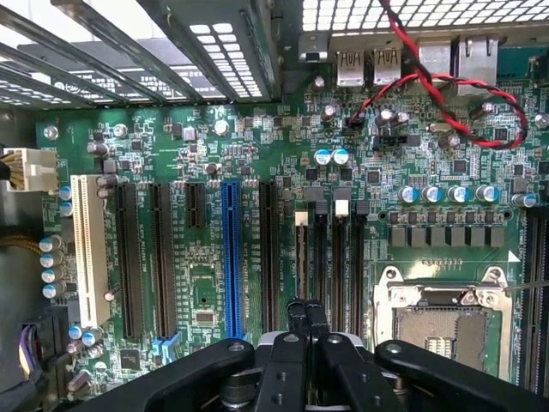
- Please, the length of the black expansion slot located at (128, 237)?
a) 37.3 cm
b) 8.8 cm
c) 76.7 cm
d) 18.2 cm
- b
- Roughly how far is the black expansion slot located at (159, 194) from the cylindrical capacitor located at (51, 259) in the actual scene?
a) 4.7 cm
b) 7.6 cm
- b
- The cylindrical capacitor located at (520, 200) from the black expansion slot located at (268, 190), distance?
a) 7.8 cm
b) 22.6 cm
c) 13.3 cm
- c
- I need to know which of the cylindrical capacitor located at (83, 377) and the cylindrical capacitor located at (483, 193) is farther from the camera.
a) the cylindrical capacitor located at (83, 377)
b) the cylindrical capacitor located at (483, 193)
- a
